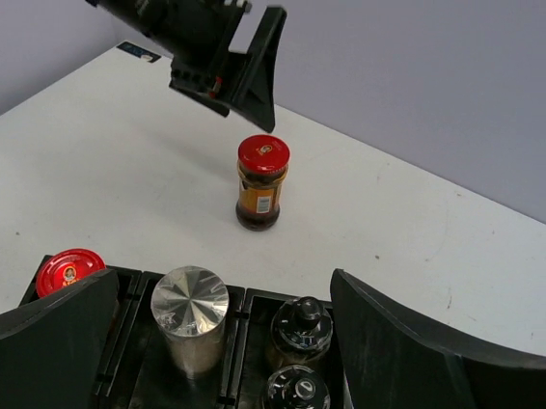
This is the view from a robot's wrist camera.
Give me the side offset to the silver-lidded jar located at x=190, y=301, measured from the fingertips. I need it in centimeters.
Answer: 3.7 centimeters to the left.
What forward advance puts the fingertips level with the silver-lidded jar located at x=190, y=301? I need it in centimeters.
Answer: 8.5 centimeters.
